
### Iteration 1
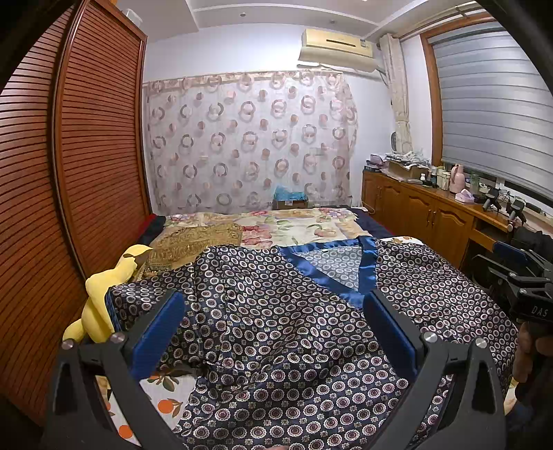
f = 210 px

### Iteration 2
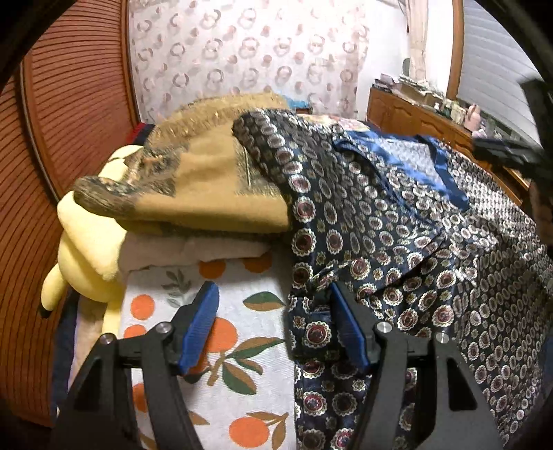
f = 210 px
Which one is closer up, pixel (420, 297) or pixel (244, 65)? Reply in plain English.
Between pixel (420, 297) and pixel (244, 65), the one closer to the camera is pixel (420, 297).
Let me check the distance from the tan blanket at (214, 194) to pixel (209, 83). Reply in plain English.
The 3D distance between the tan blanket at (214, 194) and pixel (209, 83) comes to 2.01 metres.
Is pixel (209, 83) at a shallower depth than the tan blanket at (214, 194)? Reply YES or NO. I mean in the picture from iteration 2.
NO
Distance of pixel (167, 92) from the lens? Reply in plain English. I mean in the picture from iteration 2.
From the look of it, pixel (167, 92) is 1.50 metres from the camera.
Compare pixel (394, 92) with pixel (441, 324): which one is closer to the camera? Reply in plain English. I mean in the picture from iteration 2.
In the comparison between pixel (394, 92) and pixel (441, 324), the closer to the camera is pixel (441, 324).
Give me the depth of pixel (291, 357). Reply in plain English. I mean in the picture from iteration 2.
From the lens, pixel (291, 357) is about 0.11 metres away.
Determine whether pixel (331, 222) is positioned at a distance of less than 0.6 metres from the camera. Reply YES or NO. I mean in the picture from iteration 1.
NO
